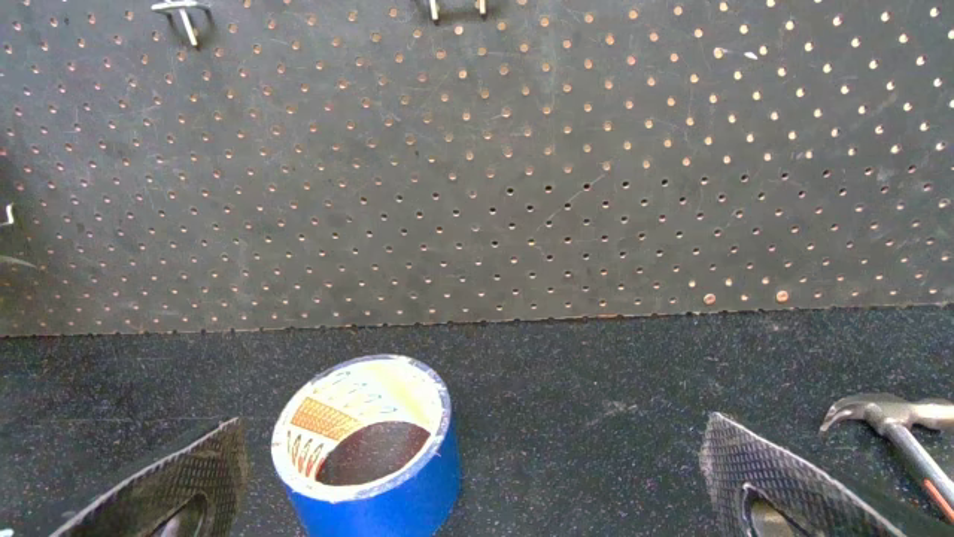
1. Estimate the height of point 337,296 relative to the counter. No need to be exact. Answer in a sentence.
It's 3 cm up.
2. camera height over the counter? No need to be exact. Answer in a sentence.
The camera is at 23 cm.
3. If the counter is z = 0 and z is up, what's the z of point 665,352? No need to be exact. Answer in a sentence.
Its height is 0 cm.
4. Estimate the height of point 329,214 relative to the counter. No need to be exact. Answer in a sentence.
It's 9 cm up.
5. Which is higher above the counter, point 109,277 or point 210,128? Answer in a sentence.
It's point 210,128.
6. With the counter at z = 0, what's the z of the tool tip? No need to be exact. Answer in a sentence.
The tips are 15 cm up.
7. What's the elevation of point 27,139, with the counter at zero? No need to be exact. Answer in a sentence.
Its height is 16 cm.
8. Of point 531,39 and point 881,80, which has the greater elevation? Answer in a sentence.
It's point 531,39.
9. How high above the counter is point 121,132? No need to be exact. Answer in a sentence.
It's 16 cm up.
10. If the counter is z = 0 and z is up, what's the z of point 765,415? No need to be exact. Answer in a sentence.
Its height is 0 cm.
